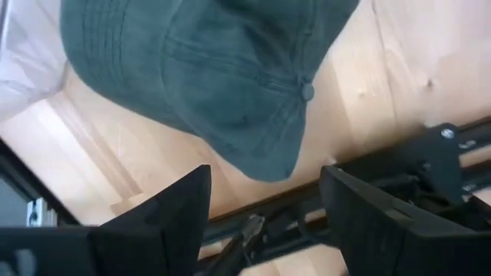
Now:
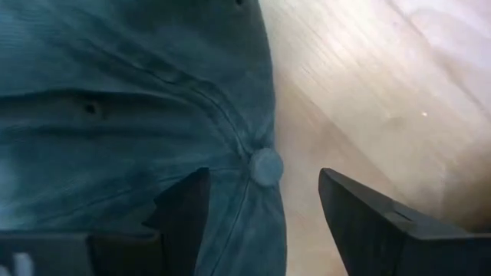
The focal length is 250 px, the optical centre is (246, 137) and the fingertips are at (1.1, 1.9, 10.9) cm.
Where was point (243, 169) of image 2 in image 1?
[296, 89]
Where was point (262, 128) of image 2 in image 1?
[310, 75]
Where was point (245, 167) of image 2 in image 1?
[298, 89]
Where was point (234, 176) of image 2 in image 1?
[290, 91]
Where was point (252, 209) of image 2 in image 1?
[294, 109]
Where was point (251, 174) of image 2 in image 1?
[300, 92]
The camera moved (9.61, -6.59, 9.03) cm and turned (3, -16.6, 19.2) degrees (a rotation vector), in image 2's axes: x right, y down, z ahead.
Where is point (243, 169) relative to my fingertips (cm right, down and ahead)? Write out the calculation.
In image 1: (296, 89)
Lens distortion: small
Without the rotation = (296, 89) rotated by (-3, 16.6, -19.2) degrees = (357, 71)
Parallax in x = 357 - 243 = 114 px
Pixels from centre = 357 - 246 = 111 px
Depth = (focal length * move right - pixels from centre * move ahead) / parallax = (250 * 9.61 - 111 * 9.03) / 114 = (2402.5 - 1002.33) / 114 = 1400.17 / 114 = 12.3 cm
Right of the camera = (x - centre x) * depth / focal length = (243 - 246) * 12.3 / 250 = -0.1 cm
Down from the camera = (y - centre y) * depth / focal length = (169 - 137) * 12.3 / 250 = 1.6 cm
From the fingertips = (right, down, depth) - fingertips = (-0.1, 1.6, 12.3) - (1.1, 1.9, 10.9) = (-1.2, -0.3, 1.4) cm
Between the fingers? maybe
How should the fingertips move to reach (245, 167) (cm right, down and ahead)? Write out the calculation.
In image 1: (298, 89)
Lens distortion: small
Without the rotation = (298, 89) rotated by (-3, 16.6, -19.2) degrees = (359, 70)
Parallax in x = 359 - 245 = 114 px
Pixels from centre = 359 - 246 = 113 px
Depth = (focal length * move right - pixels from centre * move ahead) / parallax = (250 * 9.61 - 113 * 9.03) / 114 = (2402.5 - 1020.39) / 114 = 1382.11 / 114 = 12.1 cm
Right of the camera = (x - centre x) * depth / focal length = (245 - 246) * 12.1 / 250 = 0.0 cm
Down from the camera = (y - centre y) * depth / focal length = (167 - 137) * 12.1 / 250 = 1.5 cm
From the fingertips = (right, down, depth) - fingertips = (0.0, 1.5, 12.1) - (1.1, 1.9, 10.9) = (-1.1, -0.4, 1.2) cm
Between the fingers? maybe
